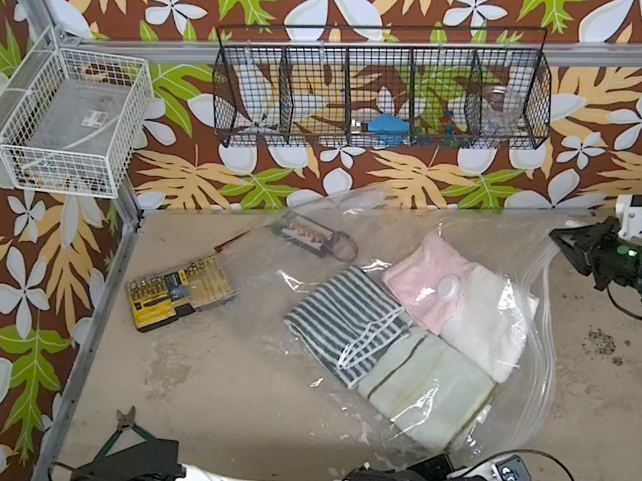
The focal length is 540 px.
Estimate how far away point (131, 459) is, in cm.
45.1
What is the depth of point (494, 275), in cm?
92.0
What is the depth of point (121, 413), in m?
0.931
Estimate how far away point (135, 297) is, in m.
1.047
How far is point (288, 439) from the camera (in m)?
0.905
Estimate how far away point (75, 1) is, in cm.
90.1
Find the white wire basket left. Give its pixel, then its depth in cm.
(63, 115), 89.0 cm
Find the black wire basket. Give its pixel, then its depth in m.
(285, 87), 0.985 m
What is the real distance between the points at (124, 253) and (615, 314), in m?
1.015
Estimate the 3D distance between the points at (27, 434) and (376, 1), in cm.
91.4
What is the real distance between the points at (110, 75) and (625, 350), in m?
1.060
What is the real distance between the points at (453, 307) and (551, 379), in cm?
22.7
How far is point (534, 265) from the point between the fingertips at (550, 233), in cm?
6.4
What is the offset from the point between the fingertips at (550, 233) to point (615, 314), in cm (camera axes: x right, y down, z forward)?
4.8, 11.7, -11.7
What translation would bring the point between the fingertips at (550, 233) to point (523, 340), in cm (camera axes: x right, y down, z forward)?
-3.8, 16.9, 1.7
